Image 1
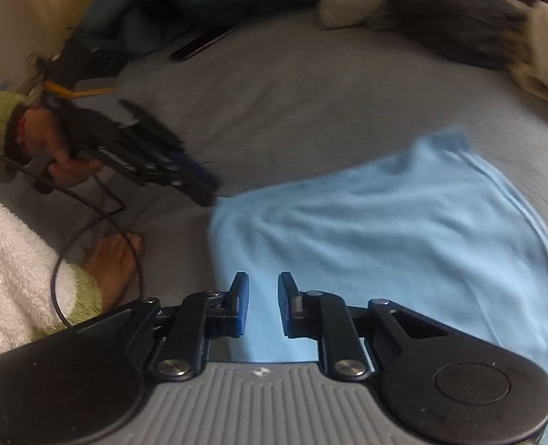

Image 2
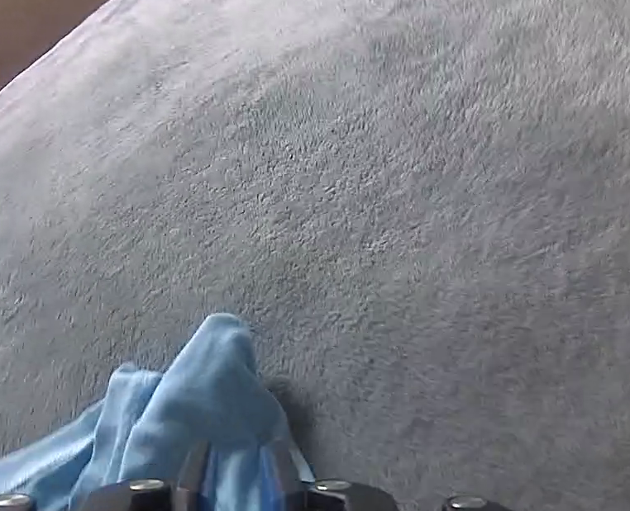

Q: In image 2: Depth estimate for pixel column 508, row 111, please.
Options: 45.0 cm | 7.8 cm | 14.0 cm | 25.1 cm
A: 25.1 cm
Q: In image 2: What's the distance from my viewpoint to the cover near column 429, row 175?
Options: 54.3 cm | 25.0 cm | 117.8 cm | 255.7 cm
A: 25.0 cm
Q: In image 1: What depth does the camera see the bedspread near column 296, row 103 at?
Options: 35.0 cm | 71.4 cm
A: 35.0 cm
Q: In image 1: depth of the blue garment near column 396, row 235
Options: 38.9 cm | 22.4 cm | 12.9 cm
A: 22.4 cm
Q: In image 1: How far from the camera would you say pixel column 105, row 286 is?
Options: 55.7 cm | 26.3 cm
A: 26.3 cm
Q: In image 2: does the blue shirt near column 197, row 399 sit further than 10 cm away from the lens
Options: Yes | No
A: Yes
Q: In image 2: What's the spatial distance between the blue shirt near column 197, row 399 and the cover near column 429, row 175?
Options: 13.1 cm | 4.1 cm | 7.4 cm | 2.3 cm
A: 13.1 cm
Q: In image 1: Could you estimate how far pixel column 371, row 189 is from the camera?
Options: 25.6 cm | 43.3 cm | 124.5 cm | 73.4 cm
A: 25.6 cm
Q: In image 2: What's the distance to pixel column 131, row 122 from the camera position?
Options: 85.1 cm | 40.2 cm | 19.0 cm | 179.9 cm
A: 40.2 cm
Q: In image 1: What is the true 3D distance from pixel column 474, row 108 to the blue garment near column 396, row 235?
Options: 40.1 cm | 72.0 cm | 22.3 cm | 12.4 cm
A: 22.3 cm
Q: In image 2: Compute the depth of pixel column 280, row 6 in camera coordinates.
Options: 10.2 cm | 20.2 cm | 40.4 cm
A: 40.4 cm
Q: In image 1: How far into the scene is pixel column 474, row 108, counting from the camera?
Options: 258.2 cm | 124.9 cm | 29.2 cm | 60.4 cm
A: 29.2 cm
